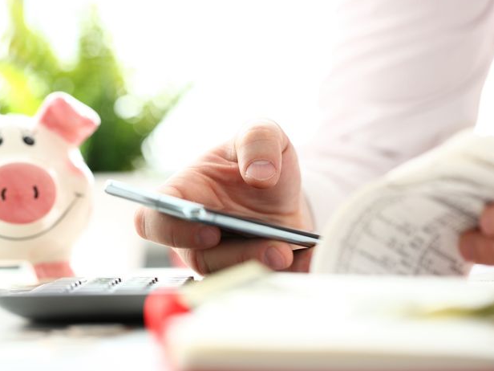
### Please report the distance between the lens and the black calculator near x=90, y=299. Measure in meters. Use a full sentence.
Measured from the camera, the black calculator near x=90, y=299 is 0.582 meters away.

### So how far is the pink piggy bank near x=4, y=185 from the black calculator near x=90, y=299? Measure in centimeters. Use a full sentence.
A string stretched from the pink piggy bank near x=4, y=185 to the black calculator near x=90, y=299 would measure 29.7 centimeters.

